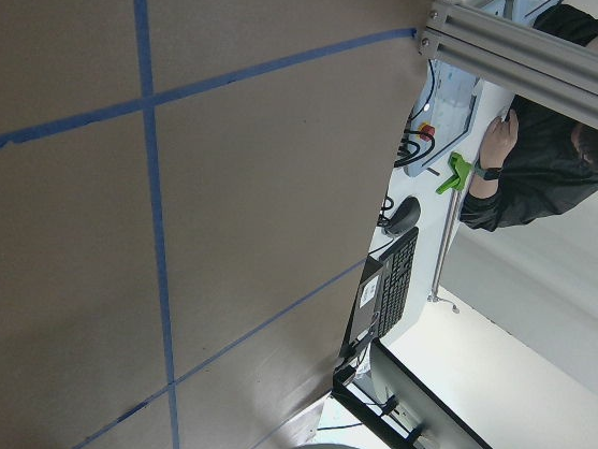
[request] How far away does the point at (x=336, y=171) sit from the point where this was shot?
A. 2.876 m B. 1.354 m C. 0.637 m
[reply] C. 0.637 m
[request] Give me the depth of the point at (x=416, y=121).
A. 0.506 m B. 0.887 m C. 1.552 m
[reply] B. 0.887 m
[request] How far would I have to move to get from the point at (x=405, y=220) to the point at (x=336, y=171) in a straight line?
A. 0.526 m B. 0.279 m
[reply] A. 0.526 m
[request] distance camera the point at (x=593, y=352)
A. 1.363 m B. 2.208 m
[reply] B. 2.208 m
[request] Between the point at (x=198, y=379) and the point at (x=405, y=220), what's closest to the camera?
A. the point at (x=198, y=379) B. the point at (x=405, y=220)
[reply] A. the point at (x=198, y=379)
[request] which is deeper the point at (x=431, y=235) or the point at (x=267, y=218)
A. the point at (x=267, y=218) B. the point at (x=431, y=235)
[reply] B. the point at (x=431, y=235)
